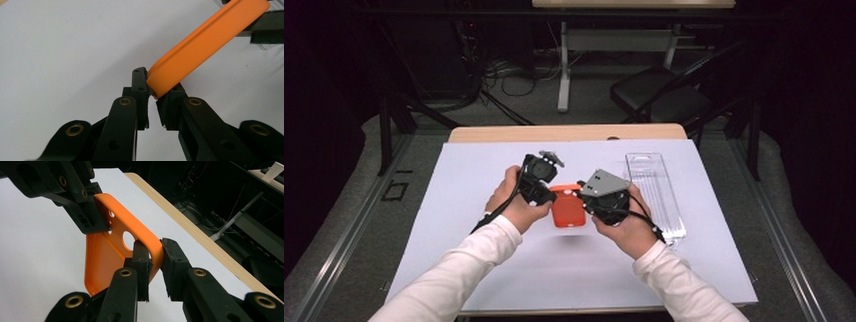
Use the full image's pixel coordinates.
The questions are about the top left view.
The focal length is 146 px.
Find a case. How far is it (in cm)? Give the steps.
Position in the image: (204, 43)
Edges: (195, 29), (214, 52)
Apparent span = √((214 − 195)² + (52 − 29)²) = 30 px
Actual span ≈ 1.8 cm
Distance from the camera = focal length × actual span ÷ apparent span = 146 × 1.8 ÷ 30 = 8.8 cm
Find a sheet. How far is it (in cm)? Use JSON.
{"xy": [67, 50], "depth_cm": 26.5}
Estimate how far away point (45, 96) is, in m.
0.255
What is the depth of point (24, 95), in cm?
25.6
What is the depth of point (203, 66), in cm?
25.2
